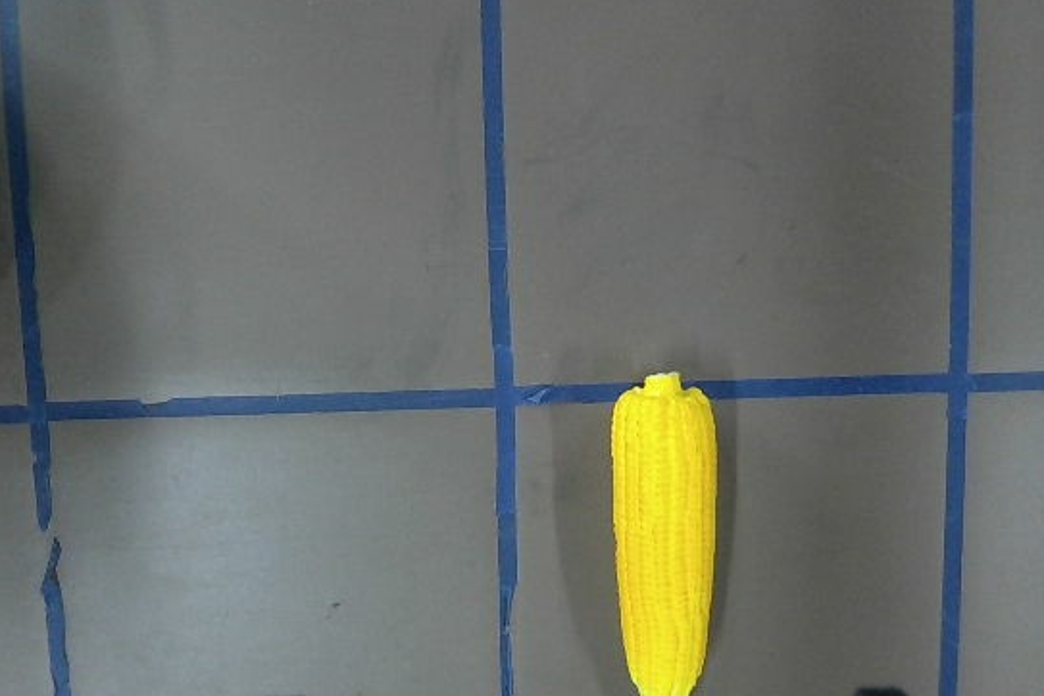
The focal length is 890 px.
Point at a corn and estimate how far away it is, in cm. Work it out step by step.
Pixel: (666, 456)
Endpoints: (616, 556), (712, 556)
Apparent size = 712 - 616 = 96 px
Real size ≈ 4.6 cm
Distance from the camera = focal length × real size / apparent size = 890 × 4.6 / 96 = 42.6 cm
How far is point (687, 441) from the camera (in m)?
0.424
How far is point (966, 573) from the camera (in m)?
0.476
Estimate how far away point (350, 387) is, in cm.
46.5
